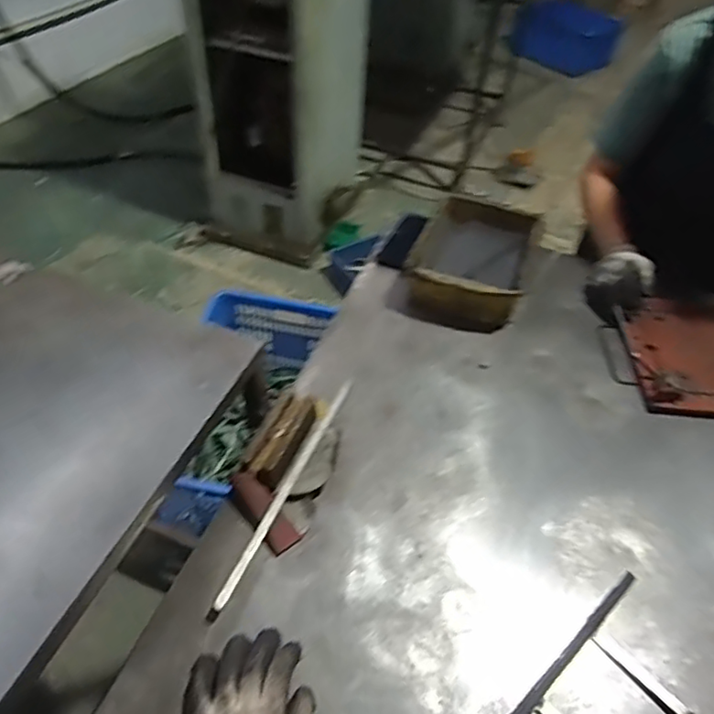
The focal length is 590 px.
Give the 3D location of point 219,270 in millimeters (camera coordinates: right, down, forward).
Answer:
(-479, -300, 2048)

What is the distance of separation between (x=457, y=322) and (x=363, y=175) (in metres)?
1.59

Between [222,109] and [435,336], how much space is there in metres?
1.38

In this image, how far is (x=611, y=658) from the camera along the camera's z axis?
1.957 feet

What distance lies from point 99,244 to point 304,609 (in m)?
1.85

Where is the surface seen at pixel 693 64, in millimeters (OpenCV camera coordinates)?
(539, -469, 952)

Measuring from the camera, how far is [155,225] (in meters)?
2.19

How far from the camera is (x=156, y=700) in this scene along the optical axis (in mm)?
560

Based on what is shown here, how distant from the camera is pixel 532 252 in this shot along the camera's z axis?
98.2 cm

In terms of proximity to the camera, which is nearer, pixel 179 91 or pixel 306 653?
pixel 306 653

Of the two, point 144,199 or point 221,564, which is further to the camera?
point 144,199

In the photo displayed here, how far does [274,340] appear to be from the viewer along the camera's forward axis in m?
1.62

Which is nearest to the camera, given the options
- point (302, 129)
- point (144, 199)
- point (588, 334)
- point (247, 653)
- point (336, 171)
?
point (247, 653)

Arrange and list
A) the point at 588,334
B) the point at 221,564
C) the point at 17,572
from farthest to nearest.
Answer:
the point at 588,334
the point at 221,564
the point at 17,572

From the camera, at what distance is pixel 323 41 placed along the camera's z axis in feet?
5.60

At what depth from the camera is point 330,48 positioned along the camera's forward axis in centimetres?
174.3

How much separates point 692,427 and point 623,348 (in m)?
0.15

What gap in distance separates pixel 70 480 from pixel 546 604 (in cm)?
50.9

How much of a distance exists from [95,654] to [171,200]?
1.55m

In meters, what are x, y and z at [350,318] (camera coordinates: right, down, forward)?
(-0.011, -0.062, 0.949)

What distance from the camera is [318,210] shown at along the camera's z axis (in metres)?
2.02

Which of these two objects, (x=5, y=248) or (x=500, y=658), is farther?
(x=5, y=248)

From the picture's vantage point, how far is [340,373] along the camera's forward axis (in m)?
0.85
